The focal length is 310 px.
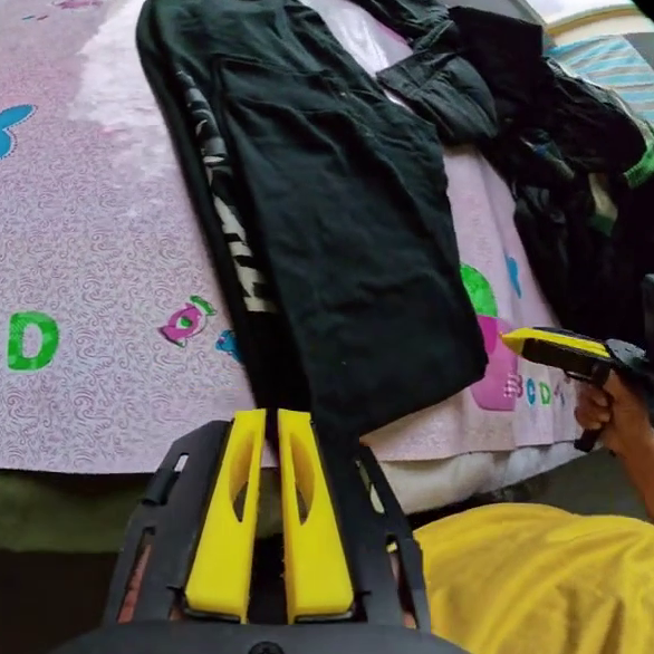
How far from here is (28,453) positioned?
0.114 metres

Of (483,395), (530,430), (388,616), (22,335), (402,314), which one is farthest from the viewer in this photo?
(530,430)

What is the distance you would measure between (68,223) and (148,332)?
9.9 centimetres

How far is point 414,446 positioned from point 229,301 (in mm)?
199

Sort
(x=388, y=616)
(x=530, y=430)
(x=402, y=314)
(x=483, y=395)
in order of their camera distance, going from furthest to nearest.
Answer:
(x=530, y=430) → (x=483, y=395) → (x=402, y=314) → (x=388, y=616)

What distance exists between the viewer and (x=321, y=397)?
21.9cm

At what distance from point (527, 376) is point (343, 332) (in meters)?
0.374

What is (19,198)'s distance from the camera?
5.83 inches

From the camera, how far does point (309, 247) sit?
0.777ft

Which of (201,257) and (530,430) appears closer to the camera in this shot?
(201,257)

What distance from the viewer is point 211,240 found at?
0.211 metres

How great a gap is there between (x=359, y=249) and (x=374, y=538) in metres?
0.232

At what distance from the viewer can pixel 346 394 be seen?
0.756 feet

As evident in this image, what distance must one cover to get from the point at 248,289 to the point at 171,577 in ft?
0.607

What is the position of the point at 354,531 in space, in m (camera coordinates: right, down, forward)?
(0.009, 0.050, 0.068)

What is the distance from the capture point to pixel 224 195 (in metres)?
0.217

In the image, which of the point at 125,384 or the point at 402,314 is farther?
the point at 402,314

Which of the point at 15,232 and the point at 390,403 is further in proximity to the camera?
the point at 390,403

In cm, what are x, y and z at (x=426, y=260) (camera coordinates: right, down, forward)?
(9.5, -6.6, 30.1)

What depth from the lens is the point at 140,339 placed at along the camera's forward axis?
17.0 centimetres

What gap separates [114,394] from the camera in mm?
151

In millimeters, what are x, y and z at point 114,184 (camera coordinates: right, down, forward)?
(-142, -114, 187)

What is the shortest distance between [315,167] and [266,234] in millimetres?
95
